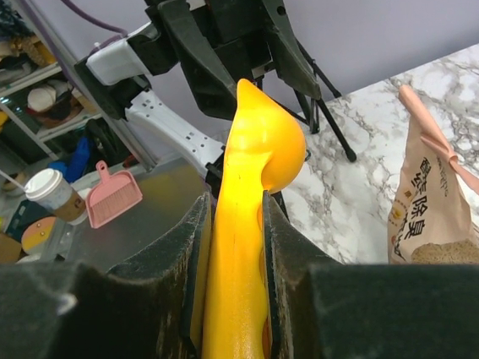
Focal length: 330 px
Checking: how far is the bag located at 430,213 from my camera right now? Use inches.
~12.9 inches

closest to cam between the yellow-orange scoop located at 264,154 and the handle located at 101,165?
The yellow-orange scoop

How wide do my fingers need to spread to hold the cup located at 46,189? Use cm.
~7.8 centimeters

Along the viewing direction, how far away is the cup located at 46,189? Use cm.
~77.0 centimeters

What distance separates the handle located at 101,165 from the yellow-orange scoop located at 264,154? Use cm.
~87.4 centimeters

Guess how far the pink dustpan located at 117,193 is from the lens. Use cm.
~86.7 centimeters

